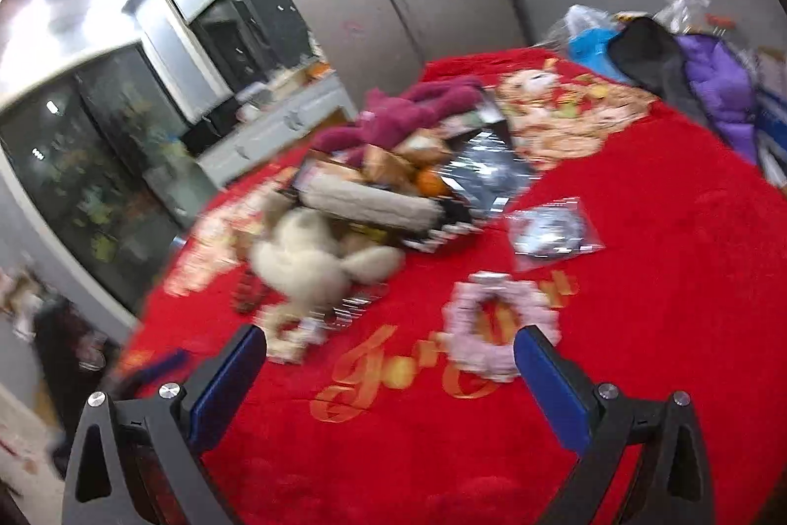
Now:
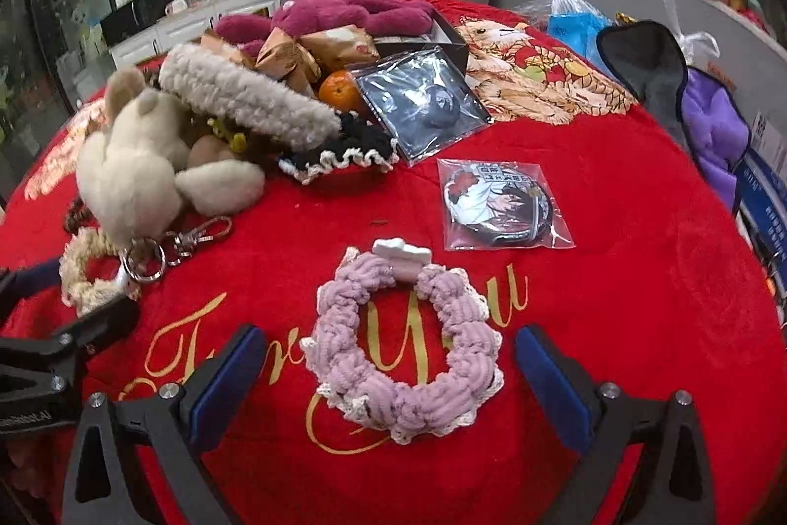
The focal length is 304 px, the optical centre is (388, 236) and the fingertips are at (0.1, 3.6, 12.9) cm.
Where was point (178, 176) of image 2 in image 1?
[342, 263]
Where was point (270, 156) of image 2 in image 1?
[401, 239]
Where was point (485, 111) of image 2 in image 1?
[533, 166]
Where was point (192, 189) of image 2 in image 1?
[355, 269]
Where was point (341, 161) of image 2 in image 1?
[446, 234]
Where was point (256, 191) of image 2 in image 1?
[400, 263]
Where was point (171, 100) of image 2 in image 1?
[317, 213]
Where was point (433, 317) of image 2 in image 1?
[514, 311]
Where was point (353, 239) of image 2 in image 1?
[459, 277]
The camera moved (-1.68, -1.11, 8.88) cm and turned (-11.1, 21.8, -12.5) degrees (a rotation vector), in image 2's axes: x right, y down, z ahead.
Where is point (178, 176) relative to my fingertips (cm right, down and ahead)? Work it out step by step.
Match in image 1: (342, 263)
Lens distortion: too large to triangulate
Depth by eye ≈ 13.4 cm
Right of the camera ≈ -11.4 cm
Down from the camera ≈ -3.3 cm
Offset = (right, down, depth) − fingertips = (-11.4, -3.3, 13.4) − (0.1, 3.6, 12.9) = (-11.5, -6.9, 0.5) cm
Would the fingertips close on that exact spot? no
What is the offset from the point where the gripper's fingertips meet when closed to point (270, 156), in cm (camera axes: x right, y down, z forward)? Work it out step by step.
Match in image 1: (401, 239)
Lens distortion: too large to triangulate
Depth by eye ≈ 15.5 cm
Right of the camera ≈ -6.5 cm
Down from the camera ≈ -4.4 cm
Offset = (right, down, depth) − fingertips = (-6.5, -4.4, 15.5) − (0.1, 3.6, 12.9) = (-6.6, -8.0, 2.6) cm
Would the fingertips close on that exact spot? no
